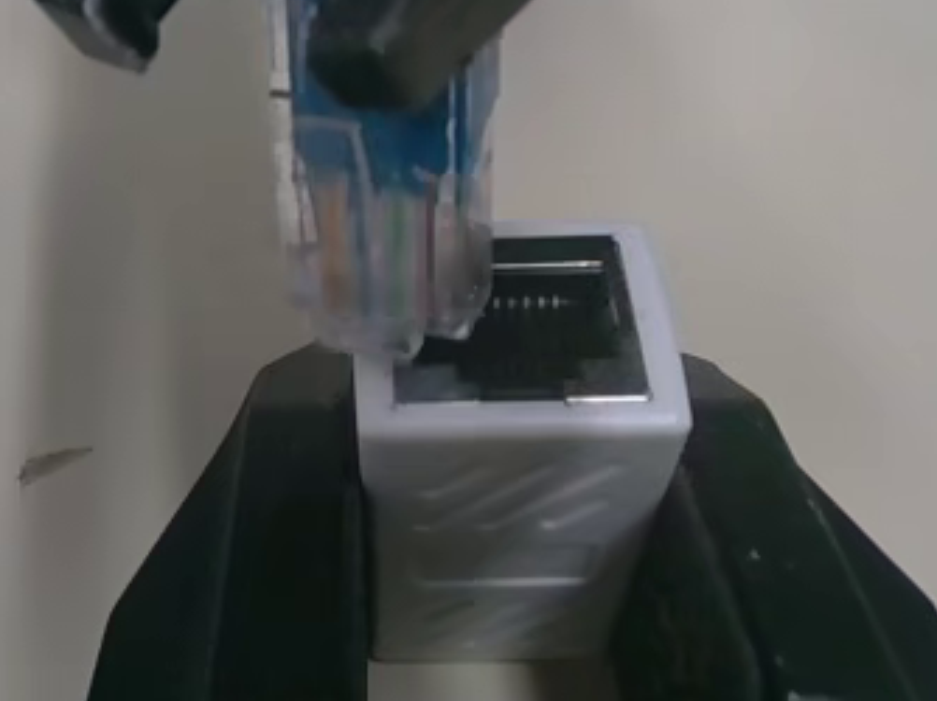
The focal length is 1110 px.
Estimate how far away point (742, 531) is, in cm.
6.6
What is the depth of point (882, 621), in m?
0.06
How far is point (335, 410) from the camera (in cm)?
7.6
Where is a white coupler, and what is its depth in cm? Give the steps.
Pixel: (523, 436)
Edge pixels: (357, 456), (685, 434)
Span in the image = sqrt((685 - 357)**2 + (456 - 434)**2) = 329 px
True span ~ 2.0 cm
Distance from the camera = focal length * true span / span in the image = 1110 * 2.0 / 329 = 6.7 cm
